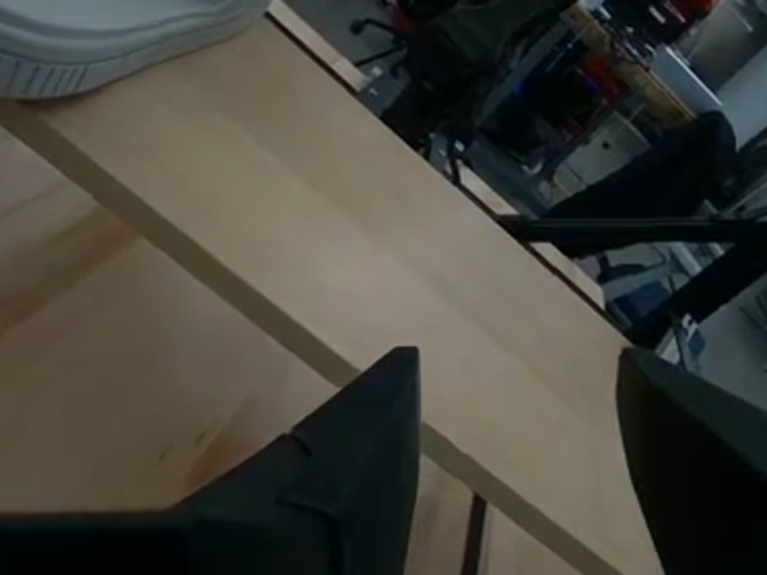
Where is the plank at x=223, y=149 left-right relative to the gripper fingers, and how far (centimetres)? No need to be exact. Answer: It comes to 10 centimeters left.
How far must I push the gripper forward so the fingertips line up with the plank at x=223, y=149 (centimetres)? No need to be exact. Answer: Approximately 16 centimeters.
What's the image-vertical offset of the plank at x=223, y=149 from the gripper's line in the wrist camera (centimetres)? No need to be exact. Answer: I'd say 1 centimeter up.
